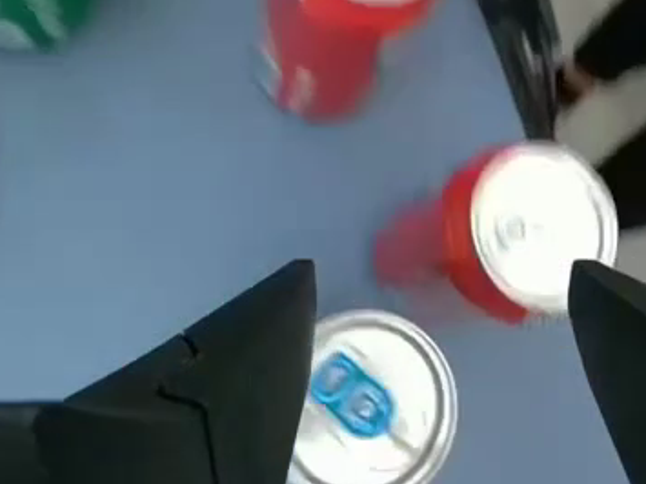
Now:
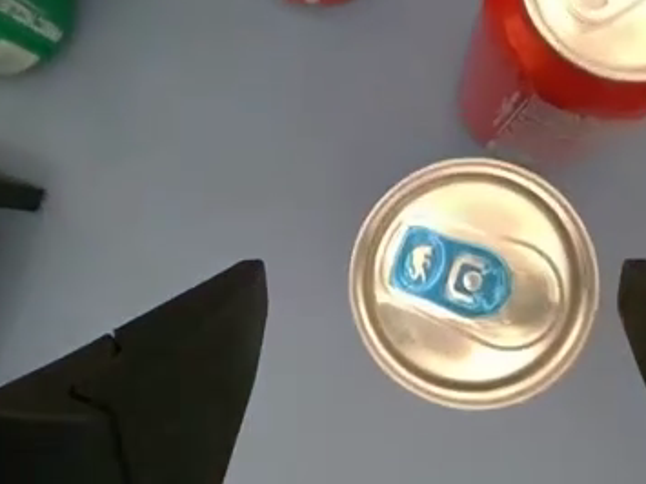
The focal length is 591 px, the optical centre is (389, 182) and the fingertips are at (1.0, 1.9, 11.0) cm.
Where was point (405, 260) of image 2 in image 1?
[324, 374]
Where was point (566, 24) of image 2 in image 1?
[491, 243]
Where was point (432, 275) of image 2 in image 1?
[338, 391]
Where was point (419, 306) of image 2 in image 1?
[319, 413]
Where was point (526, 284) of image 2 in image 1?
[400, 426]
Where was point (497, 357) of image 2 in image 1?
[365, 473]
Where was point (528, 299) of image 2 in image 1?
[398, 437]
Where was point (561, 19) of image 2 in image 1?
[489, 238]
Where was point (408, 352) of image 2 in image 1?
[306, 450]
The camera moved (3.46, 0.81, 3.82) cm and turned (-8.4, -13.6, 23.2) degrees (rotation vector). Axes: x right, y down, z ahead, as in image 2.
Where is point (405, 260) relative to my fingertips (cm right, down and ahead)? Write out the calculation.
Same point in image 1: (324, 374)
Lens distortion: small
Corrected for the turn = (324, 374) rotated by (8.4, 13.6, -23.2) degrees = (524, 268)
Parallax in x = 524 - 405 = 119 px
Pixels from centre = 524 - 389 = 135 px
Depth = (focal length * move right - pixels from centre * move ahead) / parallax = (591 * 3.46 - 135 * 3.82) / 119 = (2044.86 - 515.7) / 119 = 1529.16 / 119 = 12.9 cm
Right of the camera = (x - centre x) * depth / focal length = (405 - 389) * 12.9 / 591 = 0.3 cm
Down from the camera = (y - centre y) * depth / focal length = (260 - 182) * 12.9 / 591 = 1.7 cm
From the fingertips = (right, down, depth) - fingertips = (0.3, 1.7, 12.9) - (1.0, 1.9, 11.0) = (-0.7, -0.2, 1.9) cm
Would closing now pinch that exact spot? no
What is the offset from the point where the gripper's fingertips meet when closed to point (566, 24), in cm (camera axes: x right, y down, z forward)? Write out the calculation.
Same point in image 1: (491, 243)
Lens distortion: small
Corrected for the turn = (491, 243) rotated by (8.4, 13.6, -23.2) degrees = (641, 81)
Parallax in x = 641 - 566 = 75 px
Pixels from centre = 641 - 389 = 252 px
Depth = (focal length * move right - pixels from centre * move ahead) / parallax = (591 * 3.46 - 252 * 3.82) / 75 = (2044.86 - 962.64) / 75 = 1082.22 / 75 = 14.4 cm
Right of the camera = (x - centre x) * depth / focal length = (566 - 389) * 14.4 / 591 = 4.3 cm
Down from the camera = (y - centre y) * depth / focal length = (24 - 182) * 14.4 / 591 = -3.8 cm
From the fingertips = (right, down, depth) - fingertips = (4.3, -3.8, 14.4) - (1.0, 1.9, 11.0) = (3.3, -5.7, 3.4) cm
Would closing now pinch that exact spot? no
